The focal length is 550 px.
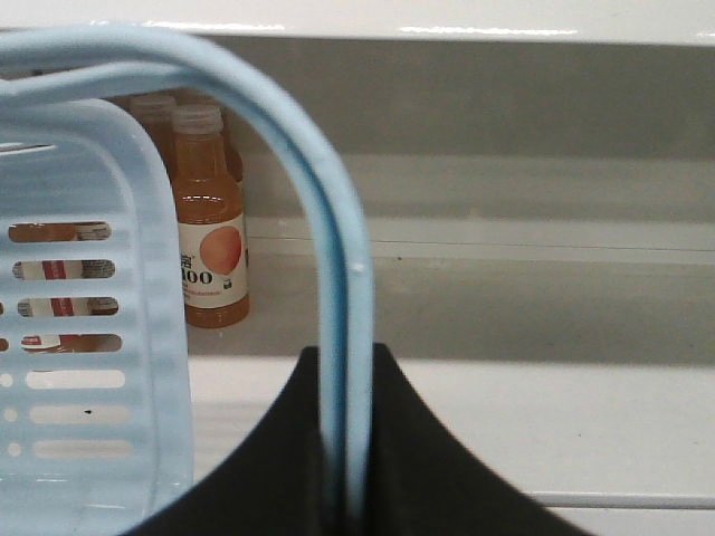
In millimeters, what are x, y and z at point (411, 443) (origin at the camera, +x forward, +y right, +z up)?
(78, 9, -28)

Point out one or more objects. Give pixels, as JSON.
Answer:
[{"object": "light blue basket", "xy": [77, 367]}]

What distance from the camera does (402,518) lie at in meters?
0.061

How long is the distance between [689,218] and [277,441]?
68.5 centimetres

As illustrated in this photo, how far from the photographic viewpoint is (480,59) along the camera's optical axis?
1.780 ft

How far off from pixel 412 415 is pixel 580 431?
365 mm

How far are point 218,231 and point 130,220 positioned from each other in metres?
0.245

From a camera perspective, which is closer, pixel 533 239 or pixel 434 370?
pixel 434 370

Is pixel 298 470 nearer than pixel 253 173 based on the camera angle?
Yes

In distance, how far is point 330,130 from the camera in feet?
1.984

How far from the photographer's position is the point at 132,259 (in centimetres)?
22.7

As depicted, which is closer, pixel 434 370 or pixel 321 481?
pixel 321 481

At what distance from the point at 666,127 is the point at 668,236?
129 mm

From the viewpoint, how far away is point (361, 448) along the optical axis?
91 millimetres

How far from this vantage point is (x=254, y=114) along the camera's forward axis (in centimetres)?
9.2

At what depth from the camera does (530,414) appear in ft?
1.349

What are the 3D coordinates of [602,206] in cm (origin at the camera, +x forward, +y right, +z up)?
(63.0, 28.9, 4.7)

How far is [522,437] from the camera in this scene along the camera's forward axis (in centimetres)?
39.1
